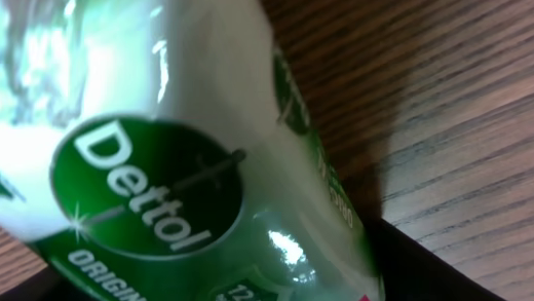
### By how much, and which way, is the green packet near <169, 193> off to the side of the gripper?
left by 11 mm

